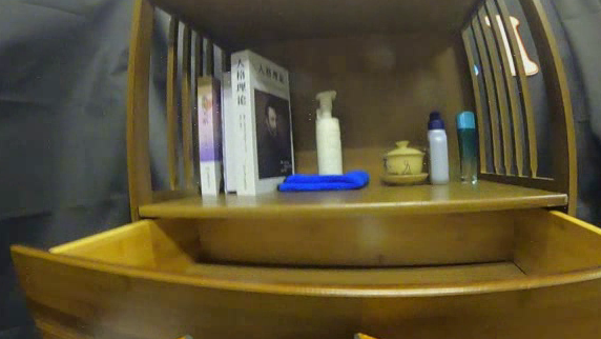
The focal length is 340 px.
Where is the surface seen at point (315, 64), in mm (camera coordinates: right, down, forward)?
(36, -256, 705)

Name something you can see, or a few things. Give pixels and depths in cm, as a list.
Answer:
- drawer [346, 310]: 16.1 cm
- white bottle [328, 137]: 59.5 cm
- blue cloth [323, 180]: 54.8 cm

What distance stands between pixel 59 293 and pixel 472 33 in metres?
0.76

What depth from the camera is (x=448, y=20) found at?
1.876ft

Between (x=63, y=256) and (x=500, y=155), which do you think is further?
(x=500, y=155)

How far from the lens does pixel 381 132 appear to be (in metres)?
0.68

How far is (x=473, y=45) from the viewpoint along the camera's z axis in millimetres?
576

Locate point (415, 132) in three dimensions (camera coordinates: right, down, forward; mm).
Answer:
(230, -88, 660)

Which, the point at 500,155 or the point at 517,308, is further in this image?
the point at 500,155

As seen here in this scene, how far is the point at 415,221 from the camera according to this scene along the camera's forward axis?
0.43m

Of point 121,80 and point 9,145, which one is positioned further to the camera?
point 121,80

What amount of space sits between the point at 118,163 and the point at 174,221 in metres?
0.68

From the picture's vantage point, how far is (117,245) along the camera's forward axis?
0.34m

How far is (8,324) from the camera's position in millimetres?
565

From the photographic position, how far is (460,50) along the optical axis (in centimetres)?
63.2

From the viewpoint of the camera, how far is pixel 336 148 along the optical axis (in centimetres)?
59.5

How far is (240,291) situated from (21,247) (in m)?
0.23

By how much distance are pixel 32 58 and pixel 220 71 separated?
629 millimetres
